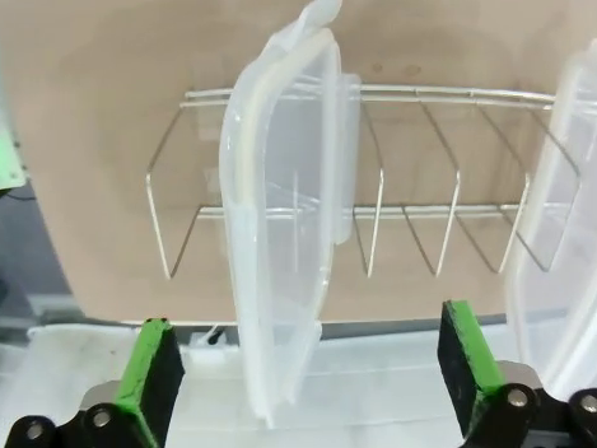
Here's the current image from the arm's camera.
<question>Measure how far point 569,320 and point 512,285 are from each other. (in cm) Roughly is fine. Reply in plain English.</question>
<answer>Point 569,320 and point 512,285 sit about 12 centimeters from each other.</answer>
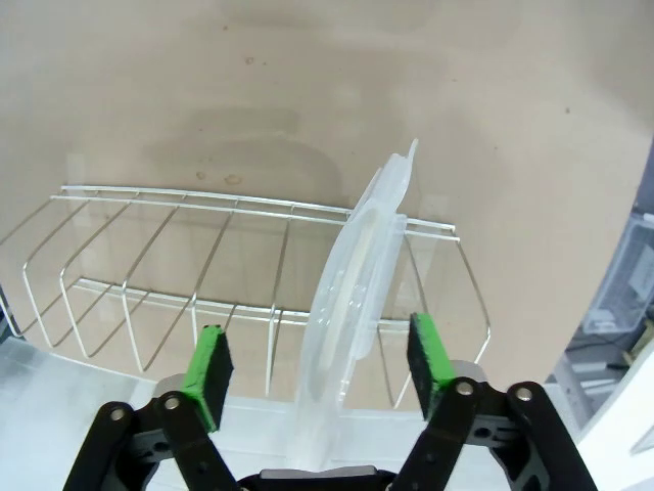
<question>Measure how far the lid located at 353,297 and point 251,453 are from each other. (in cm) Roughly is fine. Reply in plain English.</question>
<answer>The lid located at 353,297 and point 251,453 sit about 138 centimeters from each other.</answer>
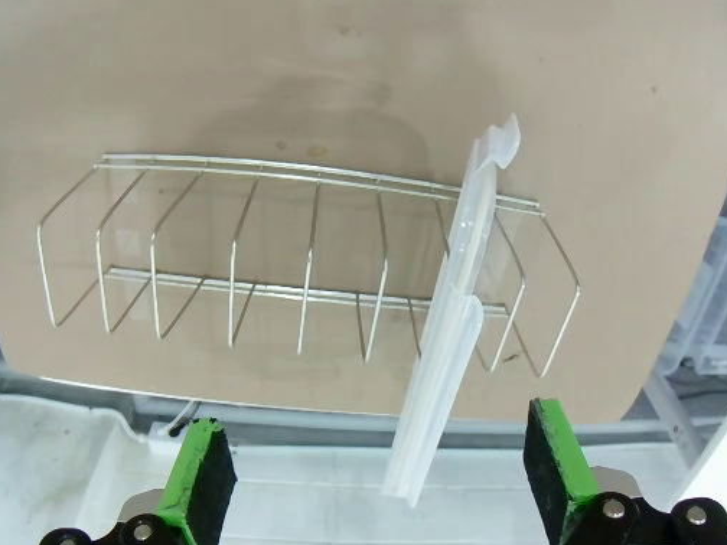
<question>Measure how far the lid located at 455,326 and the rack located at 305,260 are from each other. (in cm) Roughly is fine. Reply in plain English.</question>
<answer>The lid located at 455,326 and the rack located at 305,260 sit about 18 centimeters from each other.</answer>
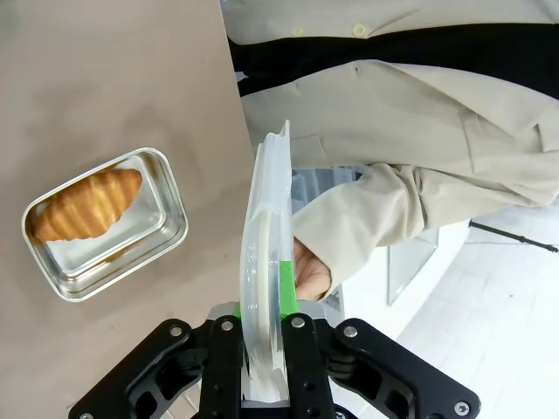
<question>Measure how far the beige sleeve located at 384,210 and point 506,337 are from each other. (in cm) Roughly is fine. Reply in plain English.</question>
<answer>The beige sleeve located at 384,210 and point 506,337 sit about 167 centimeters from each other.</answer>
